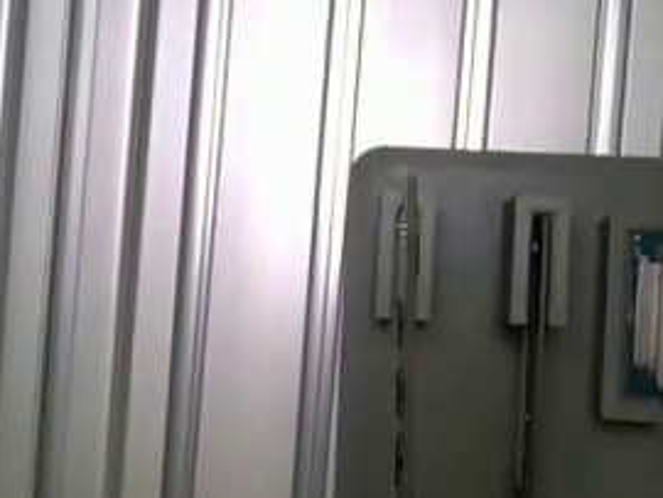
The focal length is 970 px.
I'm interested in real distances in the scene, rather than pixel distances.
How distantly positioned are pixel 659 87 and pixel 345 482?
0.491 feet

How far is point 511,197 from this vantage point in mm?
267

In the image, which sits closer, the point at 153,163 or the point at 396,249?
the point at 396,249

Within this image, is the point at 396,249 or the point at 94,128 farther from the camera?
the point at 94,128

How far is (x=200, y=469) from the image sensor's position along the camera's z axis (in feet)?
0.94

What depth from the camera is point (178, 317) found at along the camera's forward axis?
0.29 m

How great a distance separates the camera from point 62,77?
0.30 meters

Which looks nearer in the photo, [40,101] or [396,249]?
[396,249]

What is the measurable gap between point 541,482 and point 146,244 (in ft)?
0.45

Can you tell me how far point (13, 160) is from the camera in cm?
29.5

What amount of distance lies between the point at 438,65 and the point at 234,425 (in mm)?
124

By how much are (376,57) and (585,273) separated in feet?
0.29

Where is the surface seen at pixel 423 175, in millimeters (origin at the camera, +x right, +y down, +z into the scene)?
(27, -21, 284)

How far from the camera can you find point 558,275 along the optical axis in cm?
25.7

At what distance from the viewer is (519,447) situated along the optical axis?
0.27 metres

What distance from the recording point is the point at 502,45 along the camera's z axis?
0.29 m

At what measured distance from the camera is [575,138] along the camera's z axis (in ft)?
0.95

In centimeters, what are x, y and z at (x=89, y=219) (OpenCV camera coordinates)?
(-7.3, -0.9, 29.3)

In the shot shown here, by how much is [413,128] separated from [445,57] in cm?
2.3

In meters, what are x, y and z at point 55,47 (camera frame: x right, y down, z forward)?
(-0.084, -0.061, 0.296)

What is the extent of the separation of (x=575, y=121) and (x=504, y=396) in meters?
0.08
